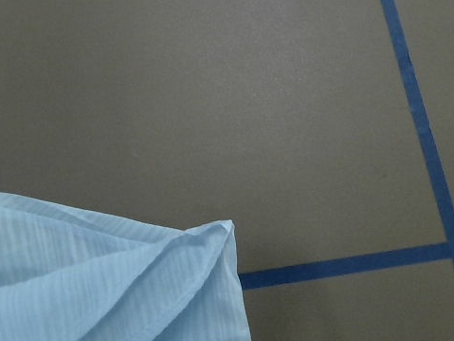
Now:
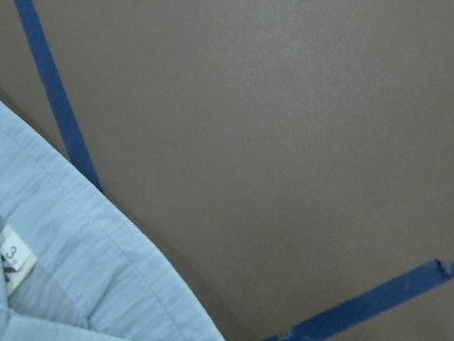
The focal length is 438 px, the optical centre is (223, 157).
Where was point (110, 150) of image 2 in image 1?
out of view
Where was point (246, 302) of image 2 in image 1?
out of view
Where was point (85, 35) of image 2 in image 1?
out of view
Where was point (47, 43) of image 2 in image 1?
out of view
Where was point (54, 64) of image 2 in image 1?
out of view
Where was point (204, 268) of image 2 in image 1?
out of view
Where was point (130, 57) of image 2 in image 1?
out of view
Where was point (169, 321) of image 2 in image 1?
out of view
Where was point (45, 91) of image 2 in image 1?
out of view
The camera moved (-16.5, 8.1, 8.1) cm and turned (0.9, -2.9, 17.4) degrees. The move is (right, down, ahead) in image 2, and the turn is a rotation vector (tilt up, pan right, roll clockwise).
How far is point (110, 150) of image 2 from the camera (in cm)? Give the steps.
In image 1: out of view, so can't triangulate
Estimated depth: about 22.0 cm
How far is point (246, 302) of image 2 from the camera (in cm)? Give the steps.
In image 1: out of view, so can't triangulate
Estimated depth: about 19.0 cm
